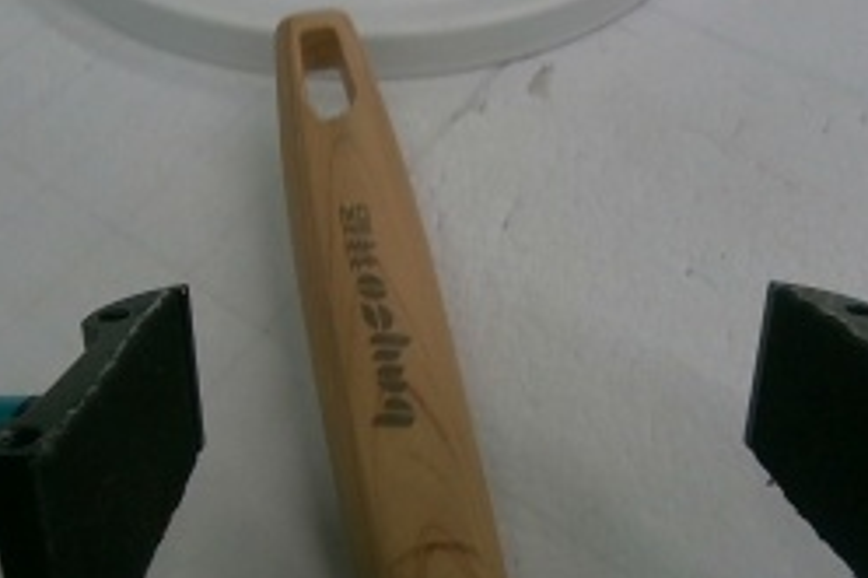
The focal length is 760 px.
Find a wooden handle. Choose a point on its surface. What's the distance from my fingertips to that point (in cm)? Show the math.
Where the fingertips would meet: pixel (454, 344), depth ~ 11.2 cm
Wooden handle: pixel (397, 425), depth ~ 11.2 cm
Ahead = object depth - fingertip depth = 11.2 - 11.2 = 0.0 cm
Right of the fingertips ~ -0.8 cm
Down from the fingertips ~ 1.2 cm
Total distance = sqrt(ahead**2 + right**2 + down**2) = sqrt(0.0**2 + (-0.8)**2 + 1.2**2) = 1.4 cm
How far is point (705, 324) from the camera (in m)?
0.14
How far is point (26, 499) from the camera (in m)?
0.06
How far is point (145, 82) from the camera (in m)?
0.17
